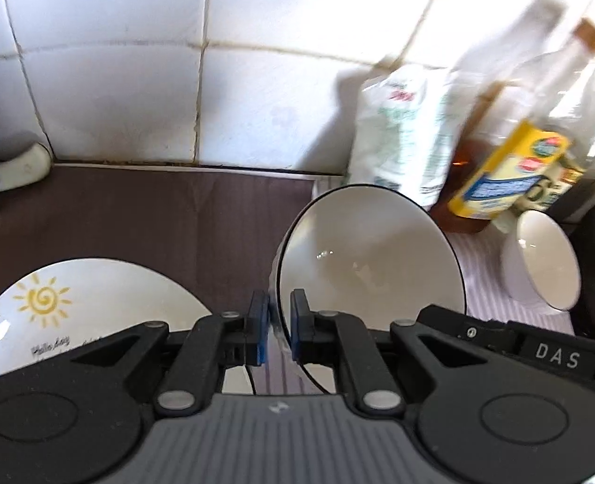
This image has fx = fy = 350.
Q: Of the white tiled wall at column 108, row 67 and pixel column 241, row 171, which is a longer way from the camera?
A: Pixel column 241, row 171.
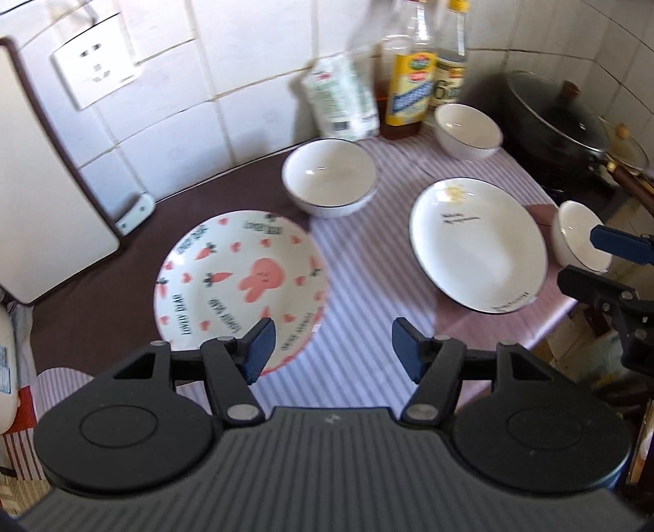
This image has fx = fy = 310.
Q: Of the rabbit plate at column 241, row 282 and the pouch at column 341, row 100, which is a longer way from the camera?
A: The pouch.
